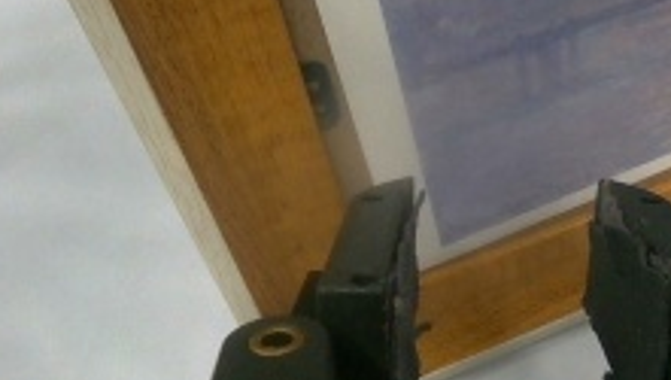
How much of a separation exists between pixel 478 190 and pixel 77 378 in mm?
122

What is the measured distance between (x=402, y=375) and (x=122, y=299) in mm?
136

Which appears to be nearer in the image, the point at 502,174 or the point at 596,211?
the point at 596,211

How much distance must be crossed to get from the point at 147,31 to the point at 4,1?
9.46 inches

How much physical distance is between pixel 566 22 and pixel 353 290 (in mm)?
61

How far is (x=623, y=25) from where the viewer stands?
0.11m

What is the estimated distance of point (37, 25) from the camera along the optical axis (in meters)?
0.28

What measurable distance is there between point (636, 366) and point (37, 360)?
163mm

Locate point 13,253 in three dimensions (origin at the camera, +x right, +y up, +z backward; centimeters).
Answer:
(-9.4, -1.9, -21.3)

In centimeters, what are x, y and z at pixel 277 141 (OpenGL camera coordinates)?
(-0.7, 0.7, -9.3)

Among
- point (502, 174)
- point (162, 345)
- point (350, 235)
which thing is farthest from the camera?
point (162, 345)

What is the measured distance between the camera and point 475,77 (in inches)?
4.13

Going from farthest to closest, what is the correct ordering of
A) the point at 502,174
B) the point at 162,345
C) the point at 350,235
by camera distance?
the point at 162,345
the point at 502,174
the point at 350,235

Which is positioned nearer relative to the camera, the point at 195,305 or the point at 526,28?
the point at 526,28

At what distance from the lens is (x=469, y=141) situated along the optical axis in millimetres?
116

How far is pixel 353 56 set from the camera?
0.09 metres

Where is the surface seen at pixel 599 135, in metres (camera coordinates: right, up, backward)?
(0.055, 0.011, -0.131)

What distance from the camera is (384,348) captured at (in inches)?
2.92

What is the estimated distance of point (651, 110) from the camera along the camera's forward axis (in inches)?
5.21

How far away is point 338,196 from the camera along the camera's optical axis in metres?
0.10

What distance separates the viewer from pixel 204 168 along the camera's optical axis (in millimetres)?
90

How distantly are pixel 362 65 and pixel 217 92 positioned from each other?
2.1 centimetres

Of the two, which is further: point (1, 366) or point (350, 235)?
point (1, 366)
